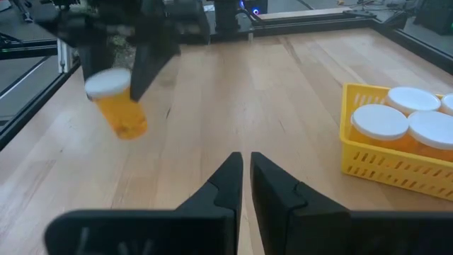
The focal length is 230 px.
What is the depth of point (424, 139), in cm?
19.4
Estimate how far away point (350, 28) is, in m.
0.587
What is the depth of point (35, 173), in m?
0.279
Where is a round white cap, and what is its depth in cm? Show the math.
Location: (107, 83)
Edges: (85, 88), (130, 77)
Apparent size = √((130 − 85)² + (88 − 77)²) = 46 px
True size ≈ 4.3 cm
Distance = focal length × true size / apparent size = 230 × 4.3 / 46 = 21.5 cm
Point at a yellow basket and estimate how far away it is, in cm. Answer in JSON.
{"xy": [415, 173], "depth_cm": 20.5}
